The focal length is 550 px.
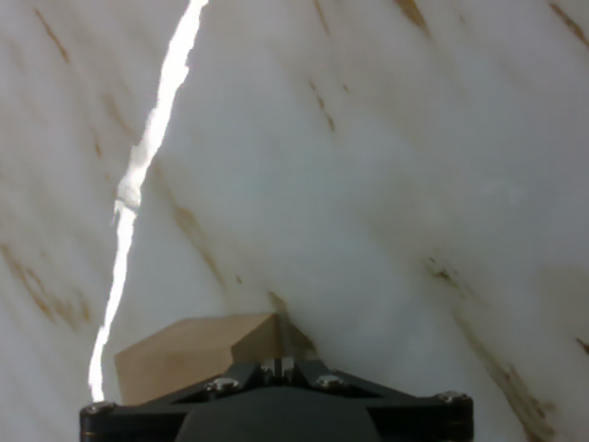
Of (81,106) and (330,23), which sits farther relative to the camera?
(81,106)

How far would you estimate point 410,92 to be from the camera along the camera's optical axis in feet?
0.874

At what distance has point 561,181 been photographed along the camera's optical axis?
25.1 centimetres

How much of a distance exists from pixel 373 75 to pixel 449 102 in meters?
0.039

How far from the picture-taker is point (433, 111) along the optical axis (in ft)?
0.866

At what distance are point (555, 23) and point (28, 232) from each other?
1.000ft

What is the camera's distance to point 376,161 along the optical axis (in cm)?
27.3

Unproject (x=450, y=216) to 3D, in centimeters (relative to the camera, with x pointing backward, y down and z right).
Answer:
(-26.6, -0.2, 7.5)

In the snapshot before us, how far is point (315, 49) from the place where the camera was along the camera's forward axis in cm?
27.8

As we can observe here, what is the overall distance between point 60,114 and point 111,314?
0.120m

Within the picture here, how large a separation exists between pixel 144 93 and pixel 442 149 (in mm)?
163

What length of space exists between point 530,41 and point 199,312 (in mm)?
213

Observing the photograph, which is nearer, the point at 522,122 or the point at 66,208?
the point at 522,122

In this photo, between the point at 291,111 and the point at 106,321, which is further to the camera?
the point at 106,321

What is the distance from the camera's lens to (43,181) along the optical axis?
0.329 m

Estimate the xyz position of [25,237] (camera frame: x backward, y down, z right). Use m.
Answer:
(-0.336, 0.010, -0.164)

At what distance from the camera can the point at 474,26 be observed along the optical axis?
256 mm

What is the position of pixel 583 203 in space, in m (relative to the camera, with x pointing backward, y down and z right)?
(-0.250, -0.008, 0.128)

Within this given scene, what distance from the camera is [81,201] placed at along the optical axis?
323 mm

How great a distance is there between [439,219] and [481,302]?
0.144 ft

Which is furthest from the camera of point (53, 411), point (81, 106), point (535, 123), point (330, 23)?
point (53, 411)

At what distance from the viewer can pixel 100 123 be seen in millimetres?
315

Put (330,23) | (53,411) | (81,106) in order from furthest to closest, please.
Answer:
(53,411)
(81,106)
(330,23)
